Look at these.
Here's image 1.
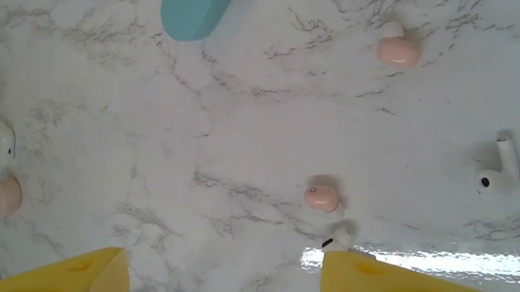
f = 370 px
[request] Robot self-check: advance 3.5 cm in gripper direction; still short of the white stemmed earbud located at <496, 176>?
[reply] yes
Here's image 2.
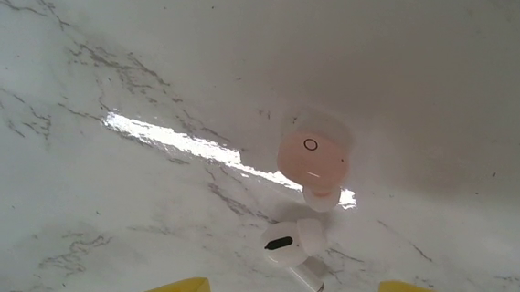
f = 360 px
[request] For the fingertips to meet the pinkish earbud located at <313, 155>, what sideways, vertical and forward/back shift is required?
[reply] right 0.5 cm, up 2.8 cm and forward 2.3 cm
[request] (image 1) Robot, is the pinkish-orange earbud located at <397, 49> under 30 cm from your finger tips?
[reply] yes
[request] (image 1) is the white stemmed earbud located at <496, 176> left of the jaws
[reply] no
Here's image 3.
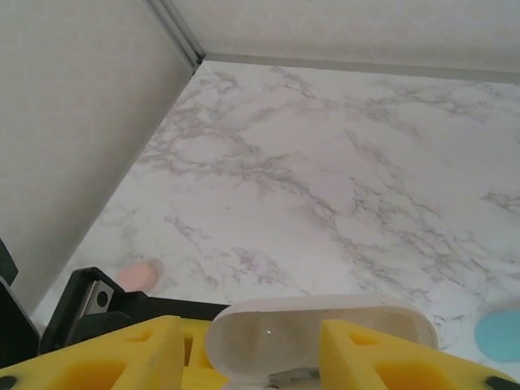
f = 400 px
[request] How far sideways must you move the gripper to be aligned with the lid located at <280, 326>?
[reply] right 0.7 cm
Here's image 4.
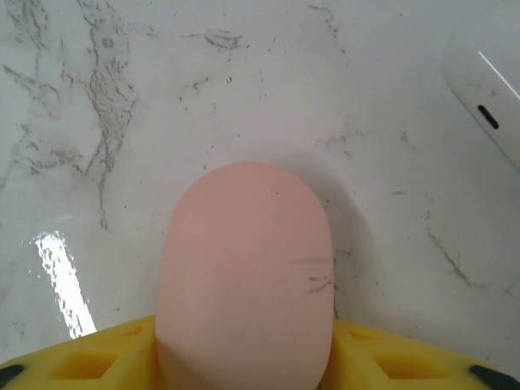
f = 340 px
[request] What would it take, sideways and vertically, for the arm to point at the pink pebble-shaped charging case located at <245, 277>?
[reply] left 0.1 cm and up 2.5 cm
